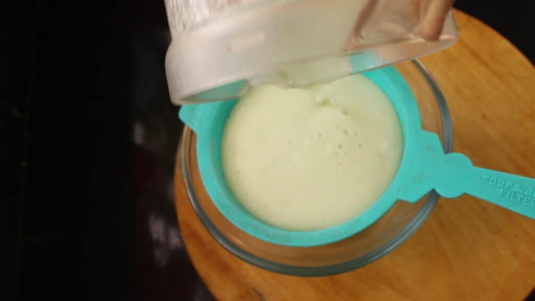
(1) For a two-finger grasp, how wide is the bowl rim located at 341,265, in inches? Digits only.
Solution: 6.1
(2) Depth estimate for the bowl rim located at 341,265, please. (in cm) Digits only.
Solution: 42.8
